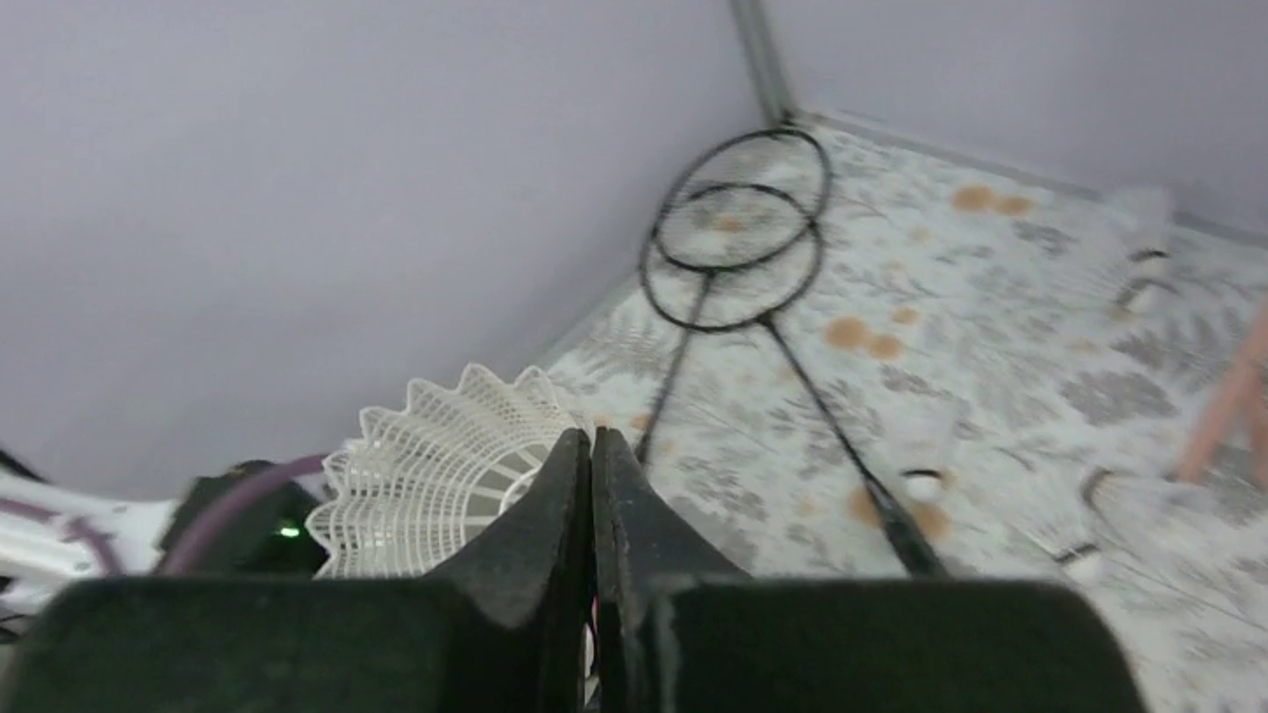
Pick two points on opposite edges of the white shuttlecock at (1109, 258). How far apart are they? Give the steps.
Actual size ≈ 9.4 cm
Endpoints: (1109, 305), (1111, 193)
Apparent size = √((1111 − 1109)² + (305 − 193)²) = 112 px
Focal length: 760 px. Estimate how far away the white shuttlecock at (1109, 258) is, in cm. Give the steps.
Distance = focal length × actual size ÷ apparent size = 760 × 9.4 ÷ 112 = 63.8 cm
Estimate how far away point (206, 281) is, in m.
0.70
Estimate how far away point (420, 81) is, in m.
0.73
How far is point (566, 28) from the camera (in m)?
0.80
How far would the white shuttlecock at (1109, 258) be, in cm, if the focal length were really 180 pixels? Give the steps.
Distance = focal length × actual size ÷ apparent size = 180 × 9.4 ÷ 112 = 15.1 cm
